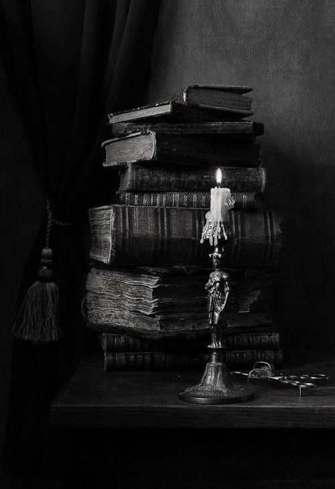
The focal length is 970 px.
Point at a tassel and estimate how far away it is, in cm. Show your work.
Position in the image: (40, 302)
Edges: (35, 342), (48, 200)
Size in the image = sqrt((48 - 35)^2 + (342 - 200)^2) = 143 px
Real size: about 22.1 cm
Distance from the camera = focal length * real size / size in the image = 970 * 22.1 / 143 = 149.9 cm
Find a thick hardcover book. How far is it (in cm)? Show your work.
Position in the image: (179, 237)
Edges: (91, 233), (280, 239)
Size in the image = sqrt((280 - 91)^2 + (239 - 233)^2) = 189 px
Real size: about 26.8 cm
Distance from the camera = focal length * real size / size in the image = 970 * 26.8 / 189 = 137.5 cm
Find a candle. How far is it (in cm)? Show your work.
Position in the image: (217, 213)
Edges: (212, 244), (219, 168)
Size in the image = sqrt((219 - 212)^2 + (244 - 168)^2) = 76 px
Real size: about 9.7 cm
Distance from the camera = focal length * real size / size in the image = 970 * 9.7 / 76 = 123.8 cm
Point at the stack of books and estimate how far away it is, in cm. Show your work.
Position in the image: (171, 235)
Edges: (171, 368), (197, 85)
Size in the image = sqrt((197 - 171)^2 + (368 - 85)^2) = 284 px
Real size: about 41.0 cm
Distance from the camera = focal length * real size / size in the image = 970 * 41.0 / 284 = 140.0 cm
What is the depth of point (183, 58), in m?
1.663
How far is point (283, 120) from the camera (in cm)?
166.4
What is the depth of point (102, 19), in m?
1.605
